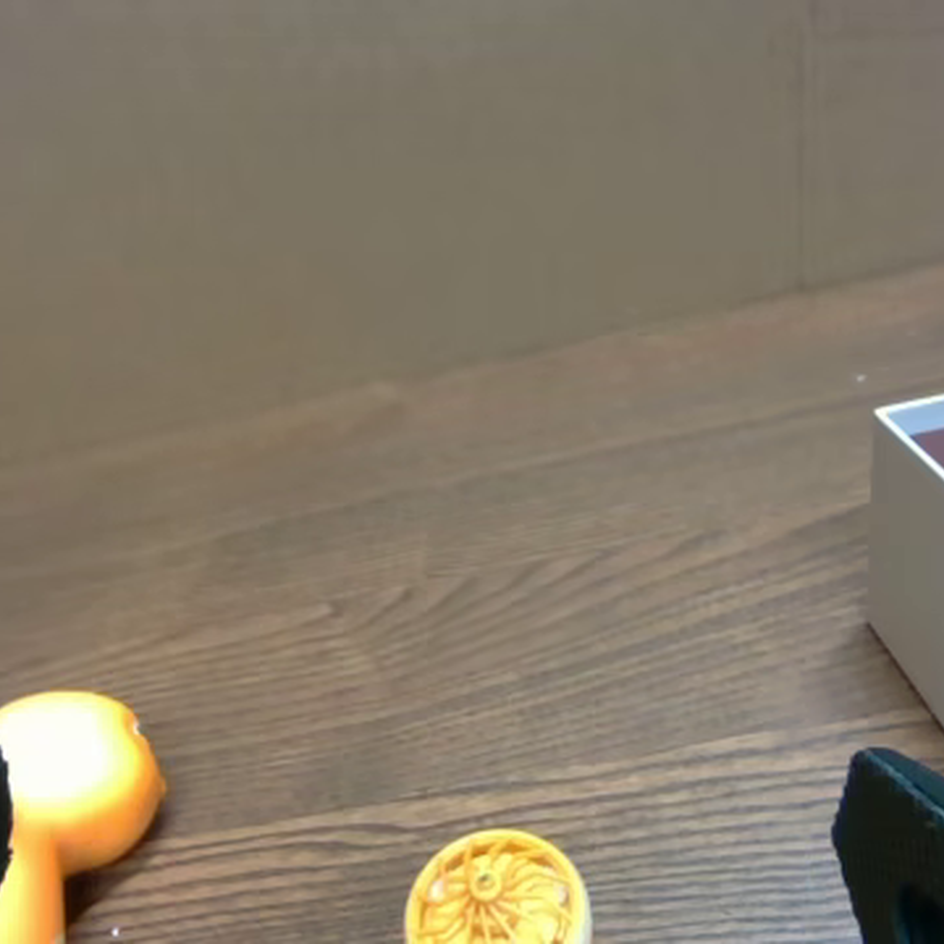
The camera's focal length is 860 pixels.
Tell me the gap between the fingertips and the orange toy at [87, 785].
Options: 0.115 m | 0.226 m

0.226 m

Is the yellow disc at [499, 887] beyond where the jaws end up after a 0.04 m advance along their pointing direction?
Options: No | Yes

Yes

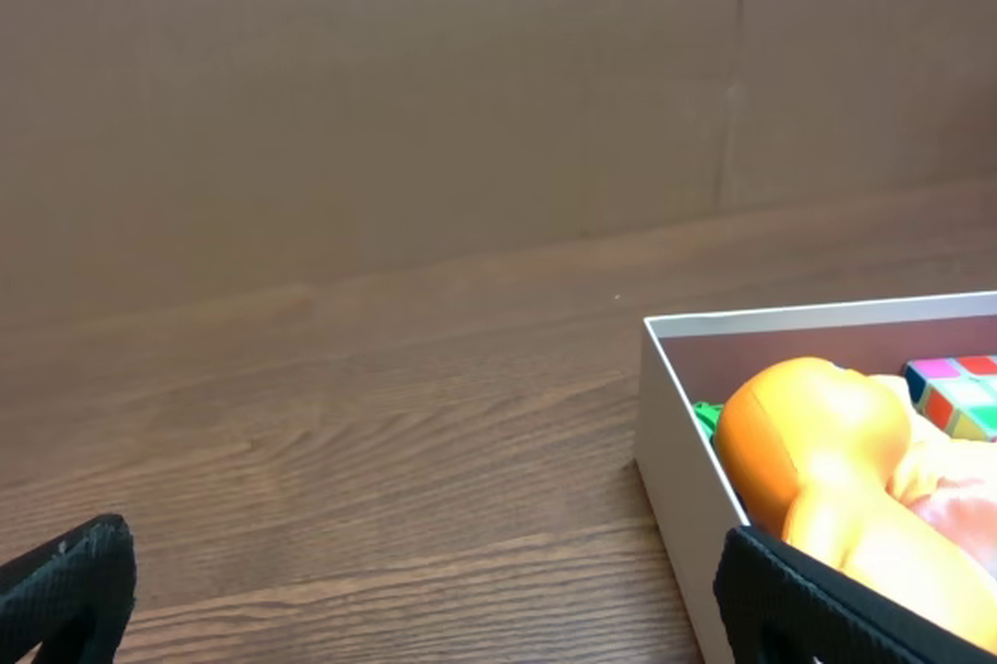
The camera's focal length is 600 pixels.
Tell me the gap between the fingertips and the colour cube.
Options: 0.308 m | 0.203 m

0.308 m

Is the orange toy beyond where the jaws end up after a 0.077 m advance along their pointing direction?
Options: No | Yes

Yes

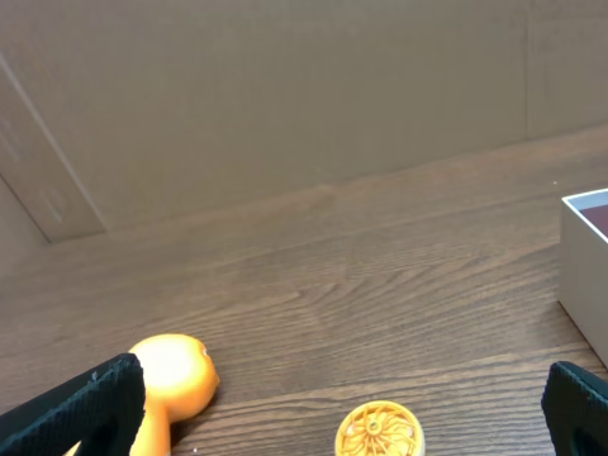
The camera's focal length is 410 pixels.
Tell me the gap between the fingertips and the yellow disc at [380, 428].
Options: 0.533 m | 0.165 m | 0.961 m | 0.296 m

0.165 m

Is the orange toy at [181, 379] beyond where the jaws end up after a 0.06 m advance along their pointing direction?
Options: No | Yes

Yes

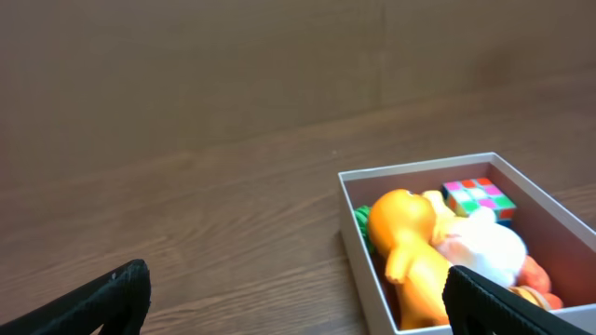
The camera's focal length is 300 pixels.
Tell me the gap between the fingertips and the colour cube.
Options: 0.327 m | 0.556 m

0.327 m

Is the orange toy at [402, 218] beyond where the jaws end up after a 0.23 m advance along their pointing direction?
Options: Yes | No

No

